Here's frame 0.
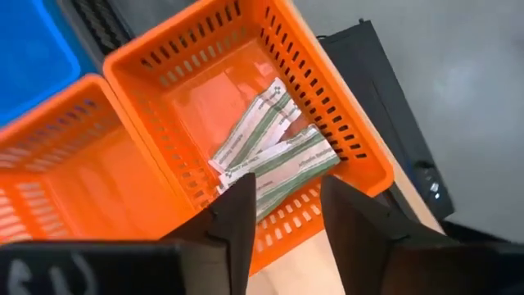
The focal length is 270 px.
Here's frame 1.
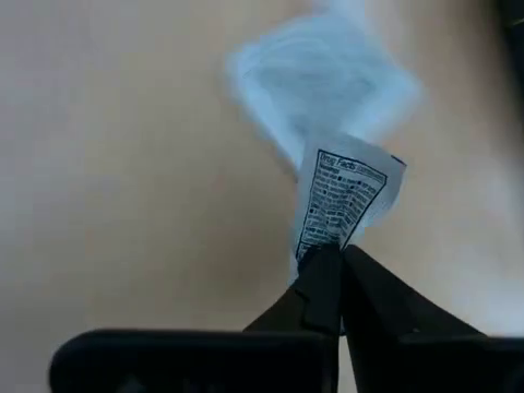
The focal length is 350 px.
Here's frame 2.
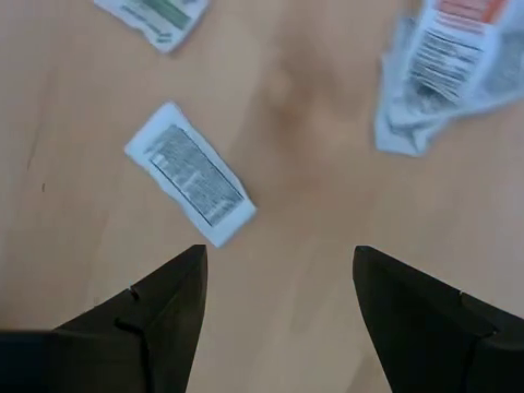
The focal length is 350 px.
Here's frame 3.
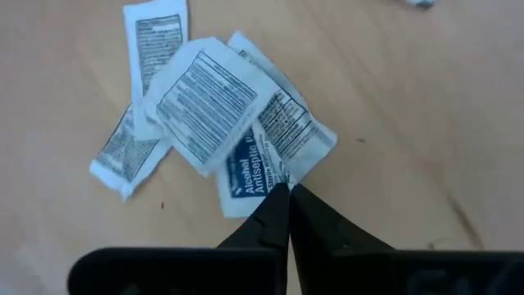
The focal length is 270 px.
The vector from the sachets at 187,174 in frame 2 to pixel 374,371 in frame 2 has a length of 11.0 centimetres.
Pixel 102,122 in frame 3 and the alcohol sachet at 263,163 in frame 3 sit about 8.3 centimetres from each other.
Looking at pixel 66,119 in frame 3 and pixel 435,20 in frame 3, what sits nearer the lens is pixel 435,20 in frame 3.
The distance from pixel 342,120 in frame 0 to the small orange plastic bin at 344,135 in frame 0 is 1.1 centimetres.
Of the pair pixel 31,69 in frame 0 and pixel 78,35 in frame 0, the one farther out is pixel 31,69 in frame 0.
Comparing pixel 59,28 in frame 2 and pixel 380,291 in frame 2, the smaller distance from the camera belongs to pixel 380,291 in frame 2.
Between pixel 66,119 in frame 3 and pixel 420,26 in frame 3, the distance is 16.3 centimetres.
